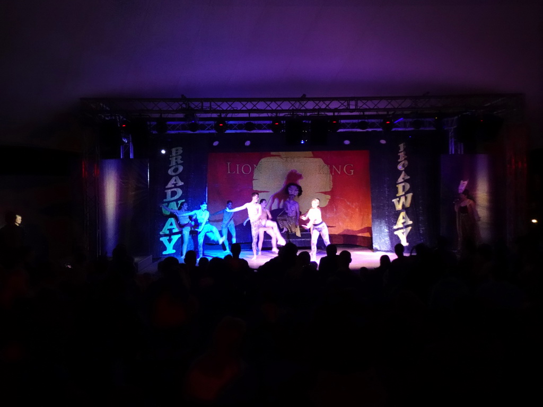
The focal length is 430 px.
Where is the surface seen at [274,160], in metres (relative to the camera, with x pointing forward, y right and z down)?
(11.61, 0.09, -1.14)

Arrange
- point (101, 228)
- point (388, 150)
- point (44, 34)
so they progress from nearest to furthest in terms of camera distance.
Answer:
point (44, 34)
point (101, 228)
point (388, 150)

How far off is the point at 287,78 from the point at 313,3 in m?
1.83

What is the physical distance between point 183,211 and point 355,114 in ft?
15.6

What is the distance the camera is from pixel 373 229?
11367 millimetres

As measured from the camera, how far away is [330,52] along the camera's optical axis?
25.6 ft

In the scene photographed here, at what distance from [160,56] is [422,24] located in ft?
14.9

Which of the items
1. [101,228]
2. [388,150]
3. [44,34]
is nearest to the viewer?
[44,34]

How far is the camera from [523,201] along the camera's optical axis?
905cm

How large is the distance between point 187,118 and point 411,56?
468cm

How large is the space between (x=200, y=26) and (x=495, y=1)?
472 centimetres

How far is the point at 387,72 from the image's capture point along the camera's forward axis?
8305mm

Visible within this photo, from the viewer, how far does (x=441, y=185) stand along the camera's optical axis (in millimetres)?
9875

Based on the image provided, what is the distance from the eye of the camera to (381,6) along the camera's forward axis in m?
6.88

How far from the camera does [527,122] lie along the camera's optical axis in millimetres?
9281

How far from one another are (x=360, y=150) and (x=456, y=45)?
428 centimetres

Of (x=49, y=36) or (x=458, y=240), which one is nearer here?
(x=49, y=36)

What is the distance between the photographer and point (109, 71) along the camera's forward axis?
26.0ft

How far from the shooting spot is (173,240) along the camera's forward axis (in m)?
10.9

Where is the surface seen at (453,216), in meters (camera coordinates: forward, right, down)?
(9.79, 4.10, 0.29)

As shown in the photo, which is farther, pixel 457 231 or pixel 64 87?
pixel 457 231

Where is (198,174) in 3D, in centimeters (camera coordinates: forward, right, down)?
(1111, -187, -74)

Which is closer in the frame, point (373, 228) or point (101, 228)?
point (101, 228)
